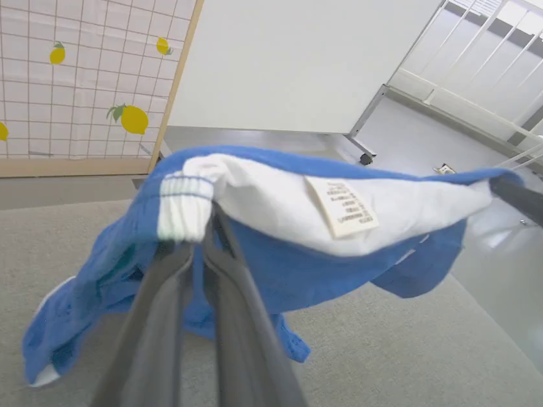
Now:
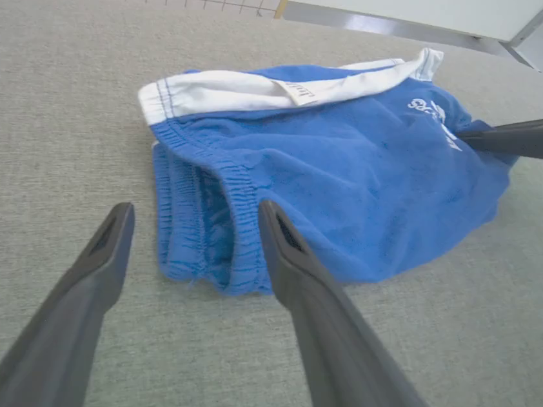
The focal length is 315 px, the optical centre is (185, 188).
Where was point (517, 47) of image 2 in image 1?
[355, 137]
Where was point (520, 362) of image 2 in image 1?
out of view
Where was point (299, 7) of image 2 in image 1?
[180, 130]
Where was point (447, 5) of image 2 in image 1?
[296, 115]
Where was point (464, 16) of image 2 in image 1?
[311, 121]
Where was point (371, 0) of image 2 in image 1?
[237, 118]
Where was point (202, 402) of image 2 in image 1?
out of view
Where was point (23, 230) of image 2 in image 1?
out of view
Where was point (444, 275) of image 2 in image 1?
out of view
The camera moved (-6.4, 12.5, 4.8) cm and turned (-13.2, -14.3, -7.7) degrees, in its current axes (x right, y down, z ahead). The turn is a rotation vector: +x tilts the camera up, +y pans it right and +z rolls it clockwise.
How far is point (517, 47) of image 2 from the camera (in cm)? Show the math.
Same point in image 1: (355, 137)
Lens distortion: too large to triangulate
Depth ~ 120.8 cm
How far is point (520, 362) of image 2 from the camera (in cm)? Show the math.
Same point in image 1: out of view, so can't triangulate
Depth ~ 17.6 cm
